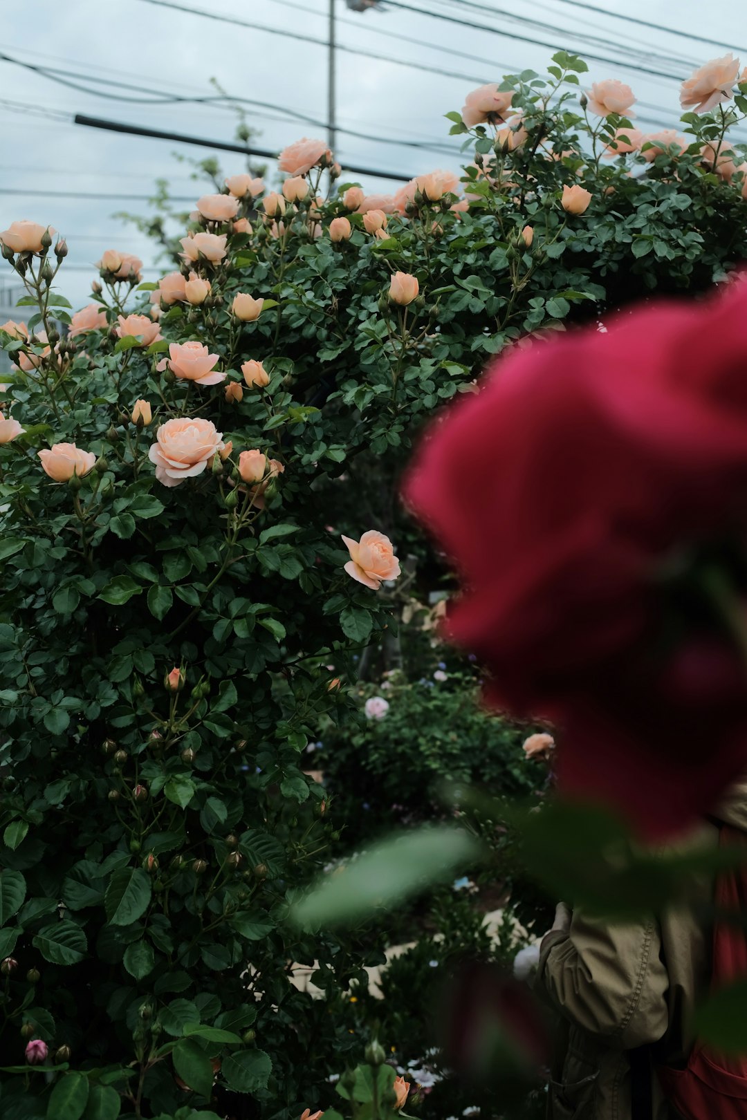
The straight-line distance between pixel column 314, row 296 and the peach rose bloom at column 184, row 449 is 36 centimetres.
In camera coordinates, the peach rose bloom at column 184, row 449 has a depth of 169 centimetres.
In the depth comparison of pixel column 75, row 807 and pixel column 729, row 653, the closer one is pixel column 729, row 653.
